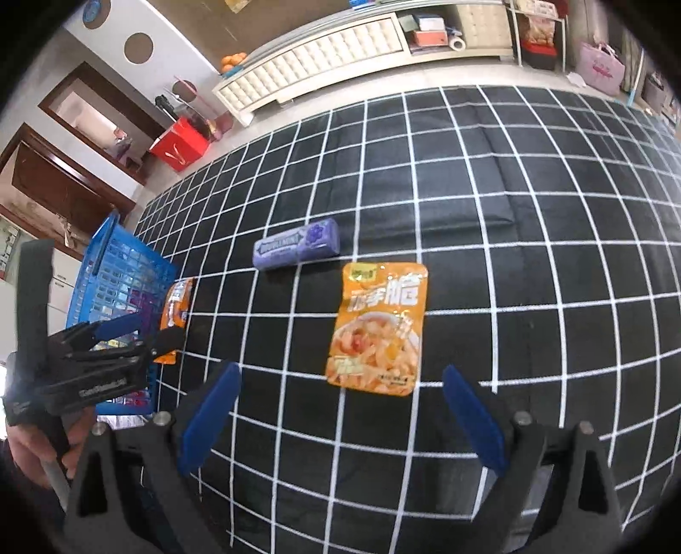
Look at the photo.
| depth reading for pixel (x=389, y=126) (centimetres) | 25 |
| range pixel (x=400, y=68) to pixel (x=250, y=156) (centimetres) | 128 |
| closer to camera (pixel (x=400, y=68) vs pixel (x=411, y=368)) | pixel (x=411, y=368) |
